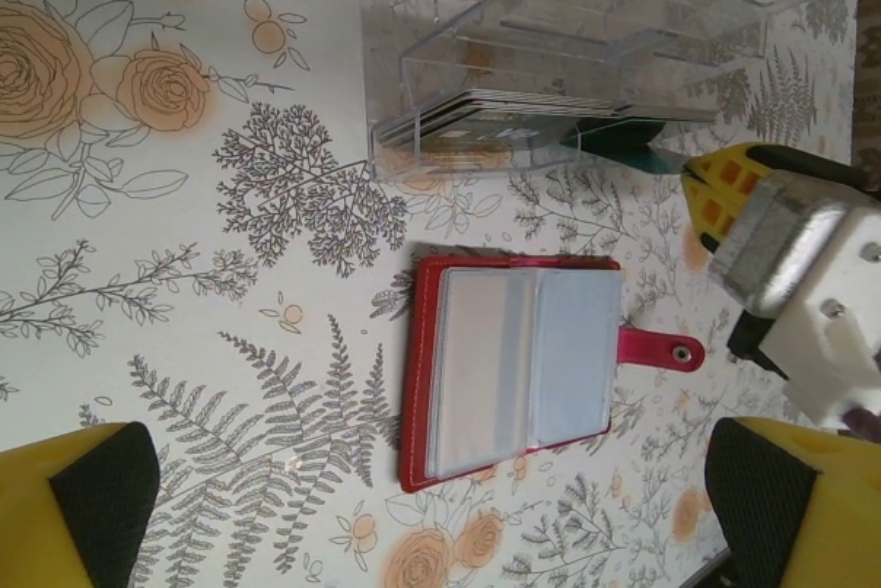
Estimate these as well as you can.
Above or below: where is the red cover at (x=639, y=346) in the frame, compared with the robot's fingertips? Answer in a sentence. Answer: The red cover at (x=639, y=346) appears above the robot's fingertips in the frame.
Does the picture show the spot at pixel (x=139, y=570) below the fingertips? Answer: Yes.
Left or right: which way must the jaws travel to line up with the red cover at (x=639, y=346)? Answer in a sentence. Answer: Measured against the claw, the red cover at (x=639, y=346) lies right.
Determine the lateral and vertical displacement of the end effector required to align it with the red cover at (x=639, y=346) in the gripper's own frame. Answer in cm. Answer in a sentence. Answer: The in-plane displacement from the gripper axis to the red cover at (x=639, y=346) amounts to 12.8cm right and 13.2cm down.
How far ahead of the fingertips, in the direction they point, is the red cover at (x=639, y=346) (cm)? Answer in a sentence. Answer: For the fingertips to be even with the red cover at (x=639, y=346), the arm must advance 20.5cm.
